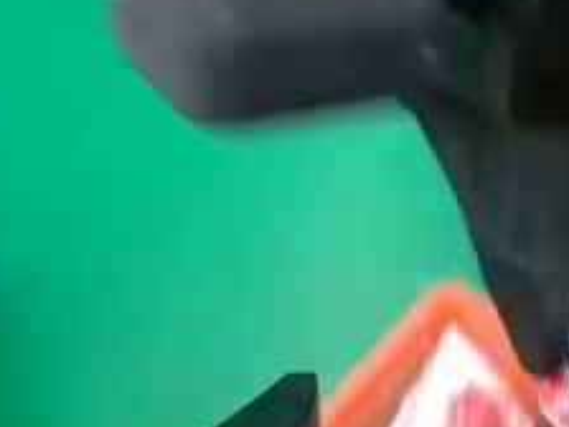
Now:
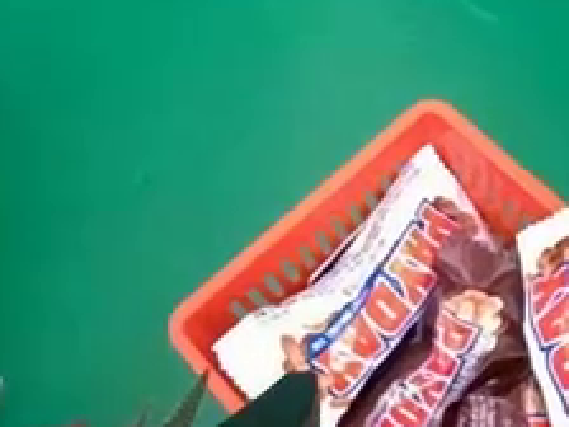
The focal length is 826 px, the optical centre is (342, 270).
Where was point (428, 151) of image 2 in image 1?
[452, 335]
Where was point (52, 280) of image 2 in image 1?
out of view
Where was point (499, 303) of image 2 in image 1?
out of view
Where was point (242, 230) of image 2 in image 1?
hidden
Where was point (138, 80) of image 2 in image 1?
[155, 266]
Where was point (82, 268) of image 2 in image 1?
out of view
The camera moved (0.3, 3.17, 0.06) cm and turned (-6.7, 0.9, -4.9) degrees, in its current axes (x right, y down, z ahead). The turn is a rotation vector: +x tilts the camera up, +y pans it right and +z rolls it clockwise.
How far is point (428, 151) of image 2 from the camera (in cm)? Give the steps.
Match in image 1: (452, 335)
Lens distortion: small
Without the rotation = (452, 335) rotated by (6.7, -0.9, 4.9) degrees = (437, 247)
Disparity in y = 247 - 151 = 96 px
Pixels from centre = 247 - 270 = -23 px
Depth = (focal length * move down - pixels from centre * move ahead) / disparity = (826 * 3.17 - (-23) * 0.06) / 96 = (2618.42 - (-1.38)) / 96 = 2619.8 / 96 = 27.3 cm
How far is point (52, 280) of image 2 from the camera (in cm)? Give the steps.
Match in image 1: out of view, so can't triangulate
Depth by eye ~ 32.8 cm
